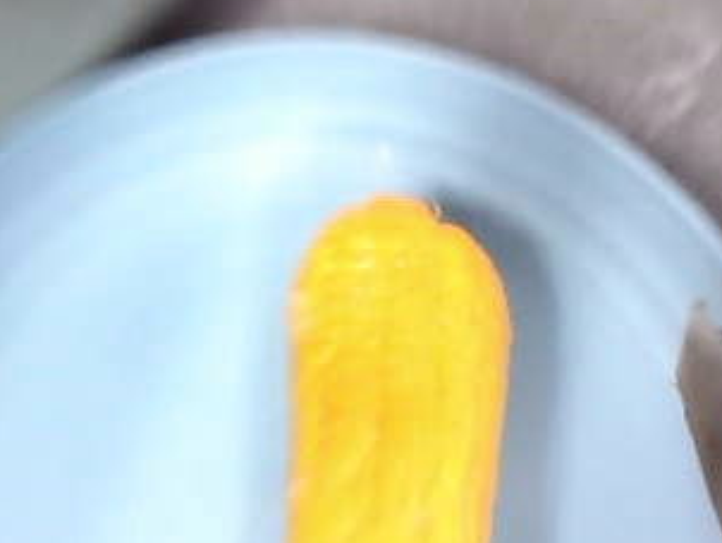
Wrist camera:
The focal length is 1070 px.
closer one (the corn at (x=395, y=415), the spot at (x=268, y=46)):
The corn at (x=395, y=415).
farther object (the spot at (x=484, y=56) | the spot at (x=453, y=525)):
The spot at (x=484, y=56).
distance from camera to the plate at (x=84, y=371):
23.7 cm.
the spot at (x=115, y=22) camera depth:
22.4 cm.
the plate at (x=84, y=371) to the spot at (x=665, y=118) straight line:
13.9 cm.
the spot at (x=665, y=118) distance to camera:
23.7 cm.
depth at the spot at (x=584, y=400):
22.0 cm.
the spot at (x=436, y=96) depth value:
22.6 cm.
